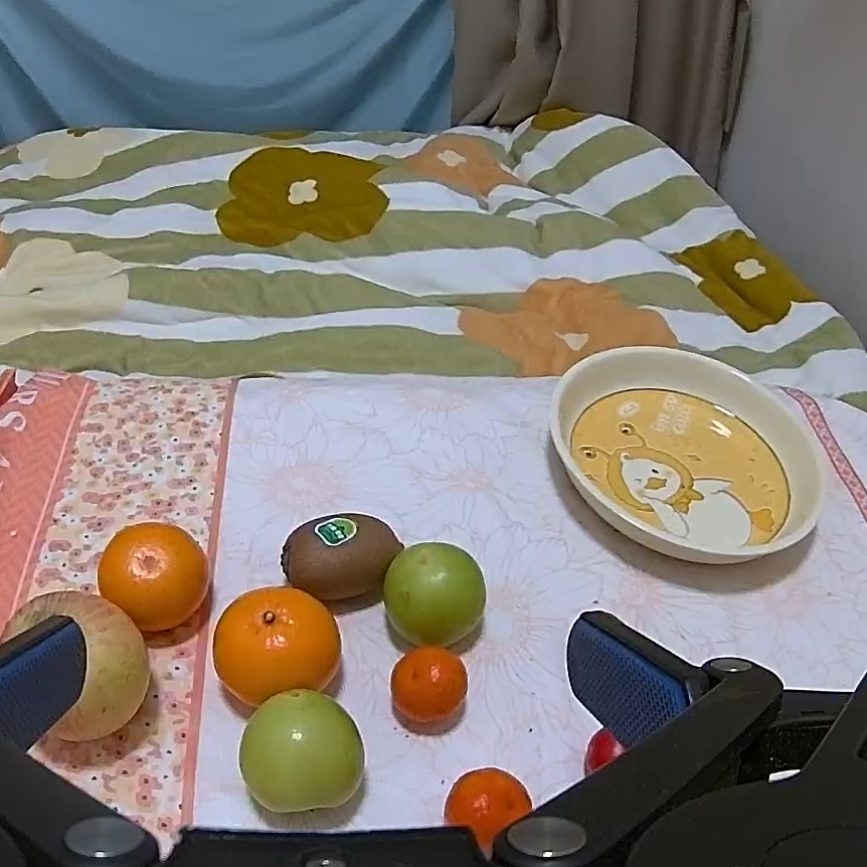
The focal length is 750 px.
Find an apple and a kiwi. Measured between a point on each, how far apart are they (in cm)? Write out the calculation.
Apple: pixel (302, 757), depth: about 29.4 cm
Kiwi: pixel (336, 558), depth: about 38.7 cm
Difference across the image: about 7.3 cm
Depth difference = 38.7 - 29.4 = 9.3 cm
Straight-line distance = sqrt(difference across the image^2 + depth difference^2) = sqrt(7.3^2 + 9.3^2) = 11.8 cm
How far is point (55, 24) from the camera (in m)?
1.36
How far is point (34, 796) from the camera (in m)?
0.07
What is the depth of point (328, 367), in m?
0.86
